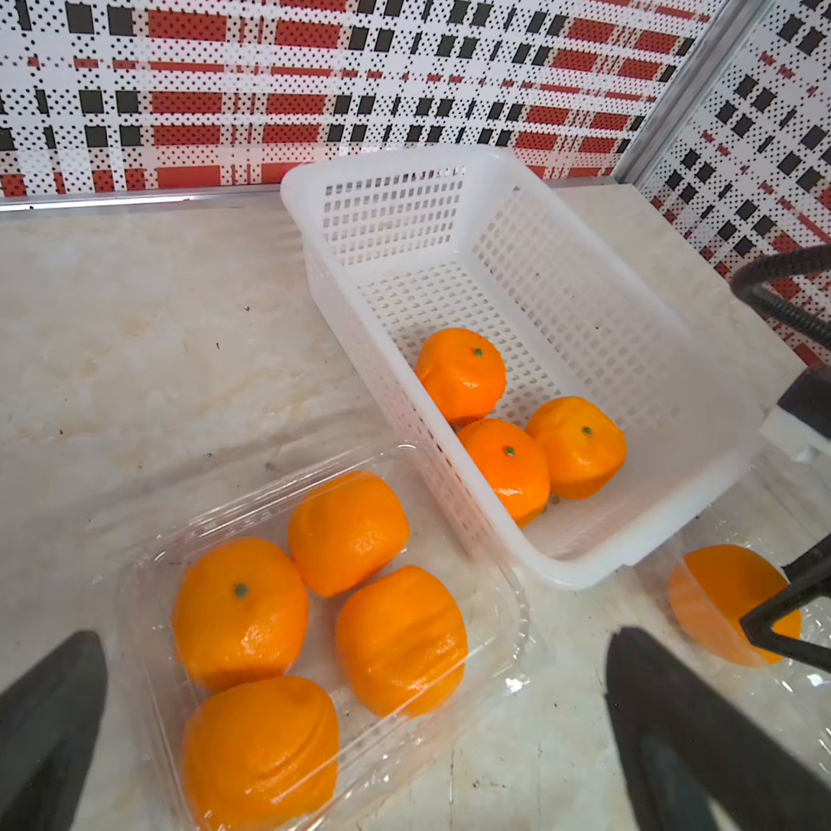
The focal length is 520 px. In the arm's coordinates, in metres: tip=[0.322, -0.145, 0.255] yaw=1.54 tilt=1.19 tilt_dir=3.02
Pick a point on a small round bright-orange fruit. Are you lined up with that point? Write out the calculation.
Small round bright-orange fruit: at (348, 523)
Spot straight below the gripper: (260, 763)
Gap right in the image ≈ 0.039 m
Gap up in the image ≈ 0.106 m
Image right, in the arm's axes = (cos(yaw), sin(yaw)) = (cos(1.54), sin(1.54)) = (0.031, 1.000)
Image up, in the arm's axes = (-sin(yaw), cos(yaw)) = (-1.000, 0.031)
Move = gap right × image right + gap up × image up = 0.039 × (0.031, 1.000) + 0.106 × (-1.000, 0.031) = (-0.105, 0.042) m
Target = tip + move = (0.322, -0.145) + (-0.105, 0.042) = (0.217, -0.103) m
Length of the move = √((-0.105)² + 0.042²) = 0.113 m
Lined up (within 0.02 m)? 0.113 ≥ 0.02, so no
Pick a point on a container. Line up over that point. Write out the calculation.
Container: at (389, 746)
Spot straight below the gripper: (260, 763)
Gap right in the image ≈ 0.080 m
Gap up in the image ≈ 0.015 m
Image right, in the arm's axes = (cos(yaw), sin(yaw)) = (cos(1.54), sin(1.54)) = (0.031, 1.000)
Image up, in the arm's axes = (-sin(yaw), cos(yaw)) = (-1.000, 0.031)
Move = gap right × image right + gap up × image up = 0.080 × (0.031, 1.000) + 0.015 × (-1.000, 0.031) = (-0.013, 0.080) m
Target = tip + move = (0.322, -0.145) + (-0.013, 0.080) = (0.309, -0.065) m
Length of the move = √((-0.013)² + 0.080²) = 0.081 m
Lined up before the move (within 0.02 m)? 0.081 ≥ 0.02, so no
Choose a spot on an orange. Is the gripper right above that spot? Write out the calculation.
Orange: at (241, 609)
Spot straight below the gripper: (260, 763)
Gap right in the image ≈ -0.015 m
Gap up in the image ≈ 0.062 m
Image right, in the arm's axes = (cos(yaw), sin(yaw)) = (cos(1.54), sin(1.54)) = (0.031, 1.000)
Image up, in the arm's axes = (-sin(yaw), cos(yaw)) = (-1.000, 0.031)
Move = gap right × image right + gap up × image up = -0.015 × (0.031, 1.000) + 0.062 × (-1.000, 0.031) = (-0.062, -0.013) m
Target = tip + move = (0.322, -0.145) + (-0.062, -0.013) = (0.260, -0.158) m
Length of the move = √((-0.062)² + (-0.013)²) = 0.063 m
Lined up (within 0.02 m)? 0.063 ≥ 0.02, so no
